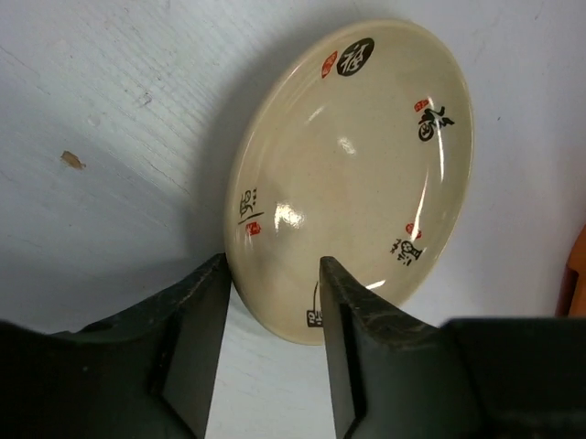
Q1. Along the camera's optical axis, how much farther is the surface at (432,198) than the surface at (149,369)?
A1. Approximately 13.8 cm

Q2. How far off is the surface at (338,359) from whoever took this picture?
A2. Approximately 9.4 cm

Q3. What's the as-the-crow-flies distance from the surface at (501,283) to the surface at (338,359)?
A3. Approximately 29.7 cm

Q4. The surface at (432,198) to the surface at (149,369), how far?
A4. Approximately 18.2 cm

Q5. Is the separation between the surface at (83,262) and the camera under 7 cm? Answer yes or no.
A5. No

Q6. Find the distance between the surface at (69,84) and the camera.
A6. Approximately 10.2 cm

